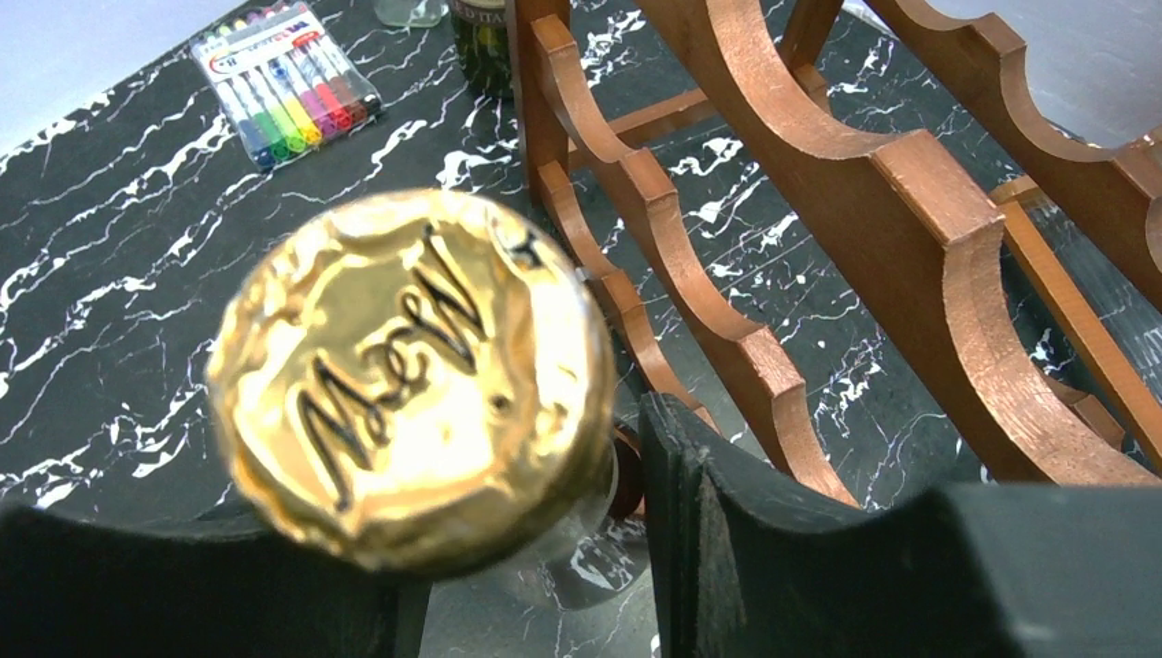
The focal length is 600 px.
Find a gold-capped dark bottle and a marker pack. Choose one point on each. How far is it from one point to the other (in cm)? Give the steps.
Gold-capped dark bottle: pixel (413, 380), depth ≈ 6.7 cm
Marker pack: pixel (296, 96), depth ≈ 44.6 cm
Difference across the image ≈ 27.0 cm
Depth difference = 44.6 - 6.7 = 37.9 cm
Distance = √(difference across the image² + depth difference²) = √(27.0² + 37.9²) = 46.5 cm
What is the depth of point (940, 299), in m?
0.13
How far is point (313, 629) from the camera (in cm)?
8.7
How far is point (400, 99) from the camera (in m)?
0.46
